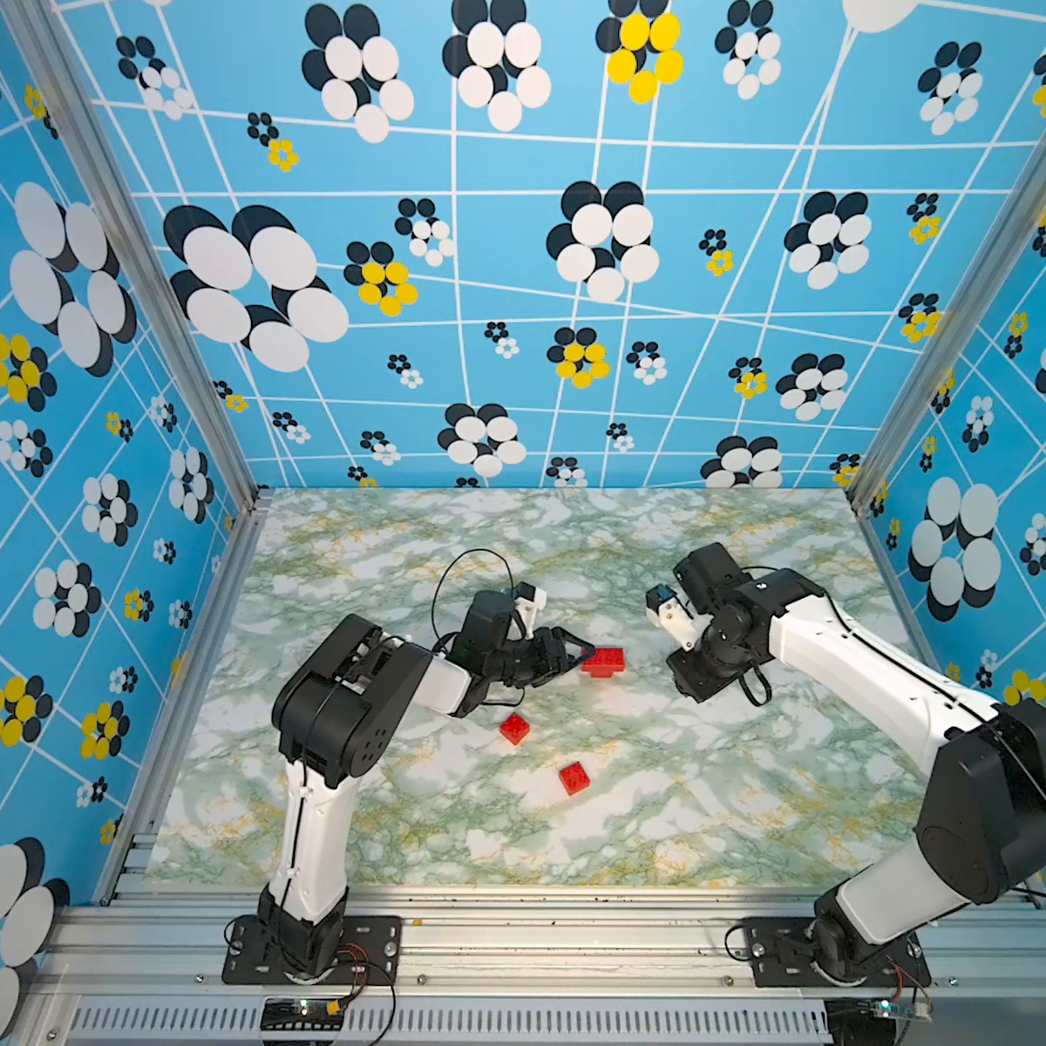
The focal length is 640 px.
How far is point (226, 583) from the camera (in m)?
1.142
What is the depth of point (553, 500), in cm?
122.4
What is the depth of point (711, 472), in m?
1.236
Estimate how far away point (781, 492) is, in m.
1.235
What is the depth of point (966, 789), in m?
0.436
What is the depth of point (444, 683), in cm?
71.5
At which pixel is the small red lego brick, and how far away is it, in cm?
(575, 780), 86.6 cm
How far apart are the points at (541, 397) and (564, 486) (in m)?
0.205
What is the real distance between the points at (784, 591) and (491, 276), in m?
0.627
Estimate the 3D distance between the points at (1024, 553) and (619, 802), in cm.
64.6
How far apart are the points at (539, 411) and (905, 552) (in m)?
0.691
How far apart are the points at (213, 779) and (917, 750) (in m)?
0.843
